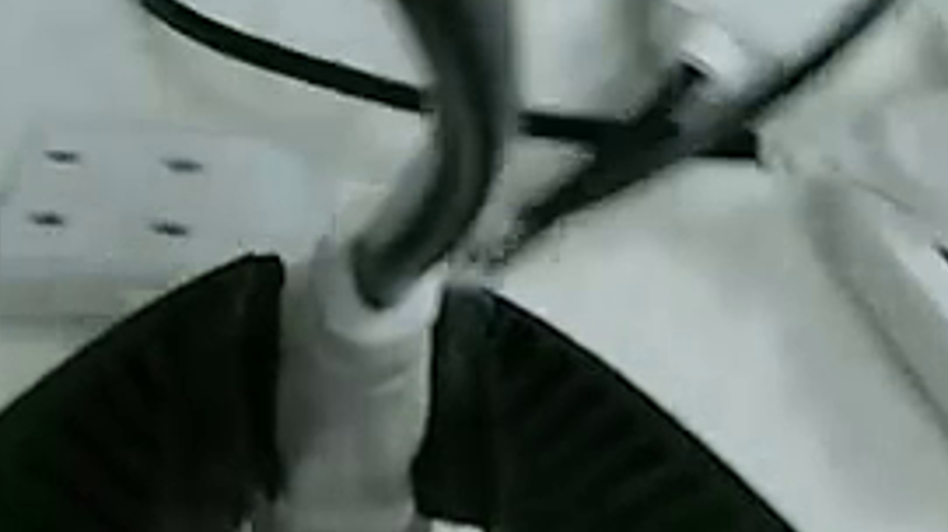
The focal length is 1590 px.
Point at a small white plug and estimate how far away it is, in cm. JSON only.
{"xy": [358, 358], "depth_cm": 12.1}
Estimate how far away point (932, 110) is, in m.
0.256
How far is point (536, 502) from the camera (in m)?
0.105
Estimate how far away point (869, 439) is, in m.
0.249
